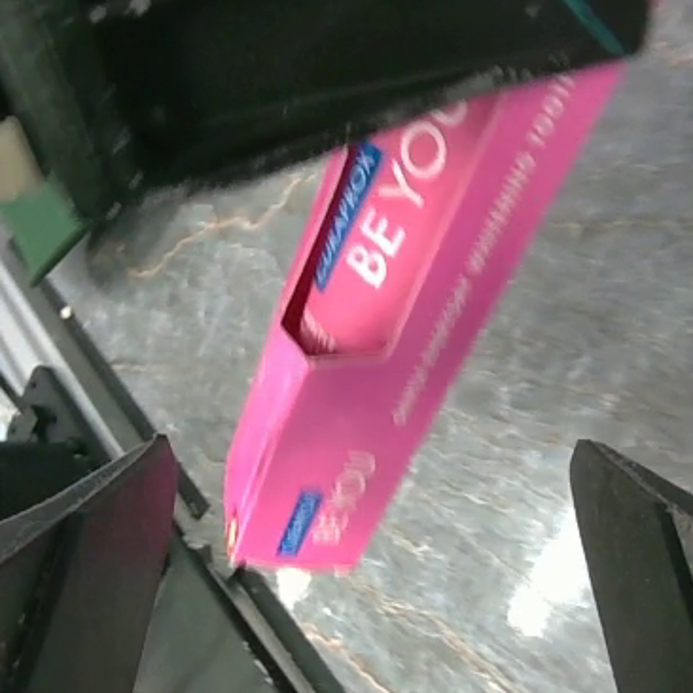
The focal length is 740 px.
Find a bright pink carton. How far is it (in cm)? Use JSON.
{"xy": [392, 288], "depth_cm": 14.2}
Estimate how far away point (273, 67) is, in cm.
10.1
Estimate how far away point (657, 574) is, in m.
0.10
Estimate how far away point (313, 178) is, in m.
0.38
